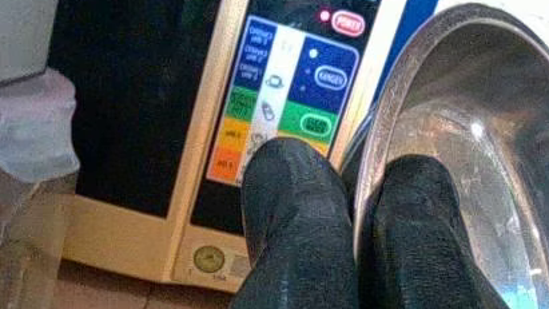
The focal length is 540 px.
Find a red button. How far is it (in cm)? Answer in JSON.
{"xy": [350, 24], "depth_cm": 31.3}
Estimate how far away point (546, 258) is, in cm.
21.6
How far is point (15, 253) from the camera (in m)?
0.21
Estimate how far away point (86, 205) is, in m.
0.33
